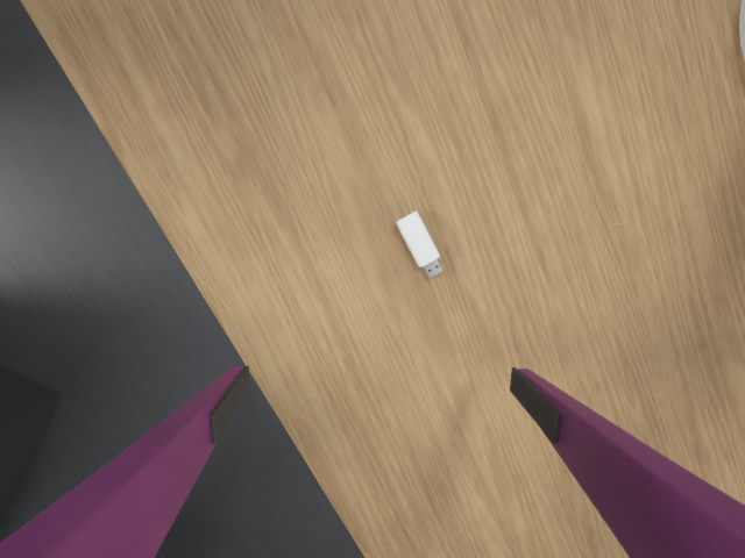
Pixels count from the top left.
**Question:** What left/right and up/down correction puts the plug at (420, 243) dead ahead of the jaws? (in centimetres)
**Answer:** right: 1.9 centimeters and up: 4.9 centimeters

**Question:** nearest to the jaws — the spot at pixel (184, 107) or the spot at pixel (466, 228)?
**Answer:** the spot at pixel (466, 228)

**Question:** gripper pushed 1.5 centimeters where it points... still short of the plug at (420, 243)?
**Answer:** yes

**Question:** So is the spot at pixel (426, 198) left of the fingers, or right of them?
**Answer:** right

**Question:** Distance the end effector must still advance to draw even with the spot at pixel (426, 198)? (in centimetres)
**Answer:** 4.0 centimeters

